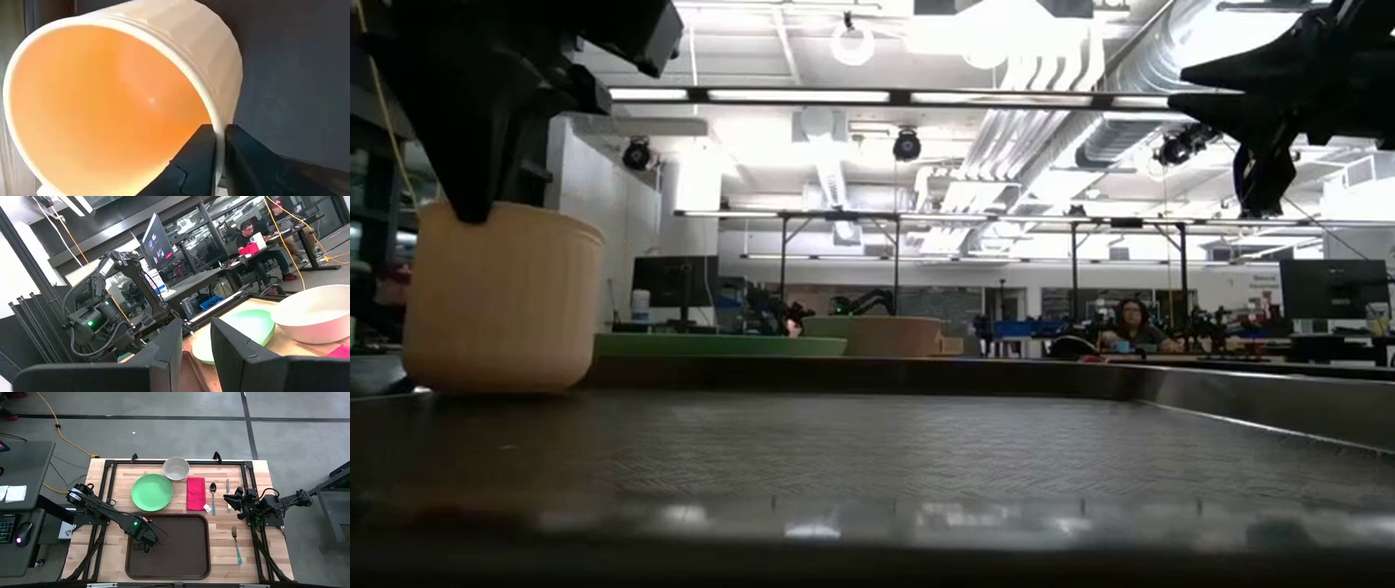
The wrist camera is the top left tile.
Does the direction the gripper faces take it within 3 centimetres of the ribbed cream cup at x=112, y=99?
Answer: No.
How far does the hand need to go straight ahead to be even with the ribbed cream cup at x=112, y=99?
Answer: 6.3 centimetres.
